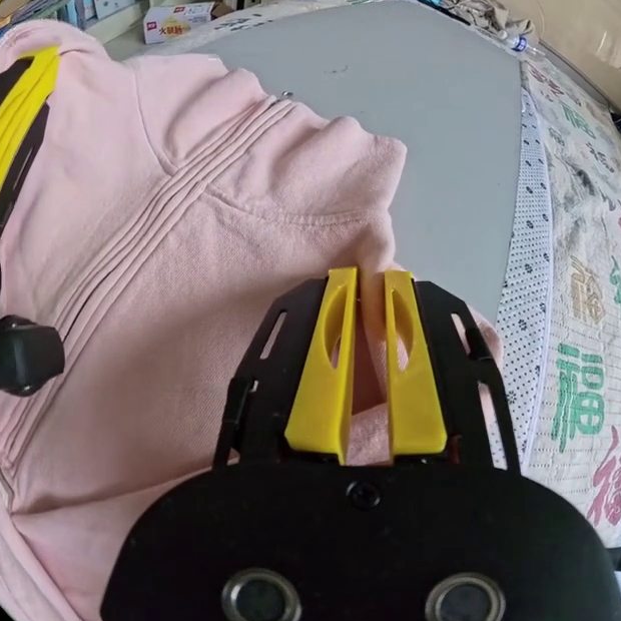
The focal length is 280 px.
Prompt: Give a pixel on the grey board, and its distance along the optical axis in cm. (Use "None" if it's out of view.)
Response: (410,111), 29.7 centimeters

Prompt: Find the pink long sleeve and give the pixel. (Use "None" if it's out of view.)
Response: (188,211)

